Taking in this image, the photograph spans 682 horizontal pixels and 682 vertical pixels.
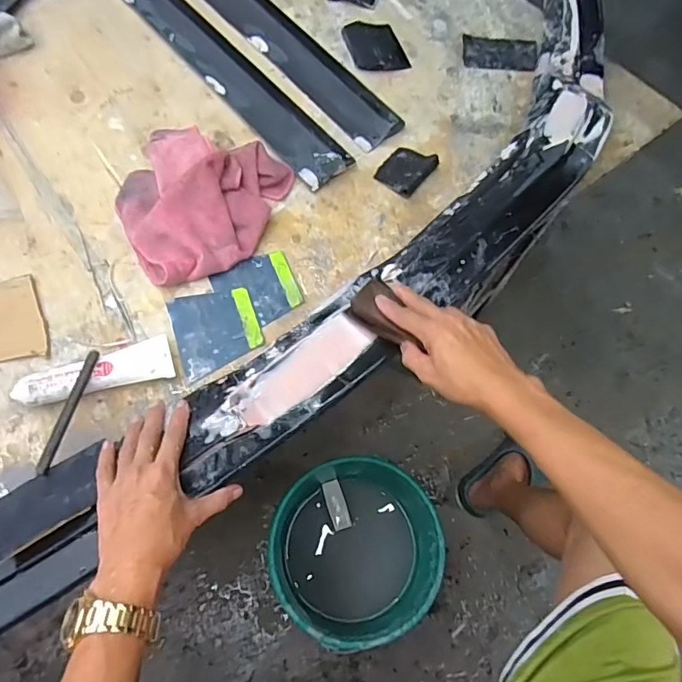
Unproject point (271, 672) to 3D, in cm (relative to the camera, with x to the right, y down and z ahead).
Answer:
(-13.0, 62.1, 91.9)

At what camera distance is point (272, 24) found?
30.28 inches

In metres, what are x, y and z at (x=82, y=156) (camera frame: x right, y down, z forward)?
(-0.365, -0.260, 0.693)

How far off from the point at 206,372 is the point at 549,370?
3.007ft

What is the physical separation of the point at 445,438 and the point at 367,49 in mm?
789

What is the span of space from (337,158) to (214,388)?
0.360m

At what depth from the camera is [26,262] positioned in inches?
24.62

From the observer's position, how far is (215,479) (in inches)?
18.94

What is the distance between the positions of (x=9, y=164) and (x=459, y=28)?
71.5cm

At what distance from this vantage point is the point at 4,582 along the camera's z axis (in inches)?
17.02

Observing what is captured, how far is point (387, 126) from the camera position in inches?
27.47

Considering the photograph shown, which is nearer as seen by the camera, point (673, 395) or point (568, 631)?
point (568, 631)

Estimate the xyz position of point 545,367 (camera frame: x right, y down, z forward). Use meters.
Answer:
(0.502, 0.065, 1.201)

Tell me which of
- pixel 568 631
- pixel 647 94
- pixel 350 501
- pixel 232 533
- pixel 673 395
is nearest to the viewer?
pixel 568 631

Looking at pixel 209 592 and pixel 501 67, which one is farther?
pixel 209 592

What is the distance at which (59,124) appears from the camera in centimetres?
71.6

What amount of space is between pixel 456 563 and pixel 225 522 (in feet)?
1.606

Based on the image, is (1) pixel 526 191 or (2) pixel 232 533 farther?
(2) pixel 232 533

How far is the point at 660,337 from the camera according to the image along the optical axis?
1260 mm

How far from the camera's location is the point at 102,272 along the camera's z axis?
2.036ft

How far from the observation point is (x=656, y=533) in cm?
32.2

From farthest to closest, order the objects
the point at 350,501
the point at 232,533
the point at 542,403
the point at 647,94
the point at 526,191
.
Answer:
the point at 232,533, the point at 350,501, the point at 647,94, the point at 526,191, the point at 542,403

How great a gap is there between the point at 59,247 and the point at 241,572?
27.40 inches
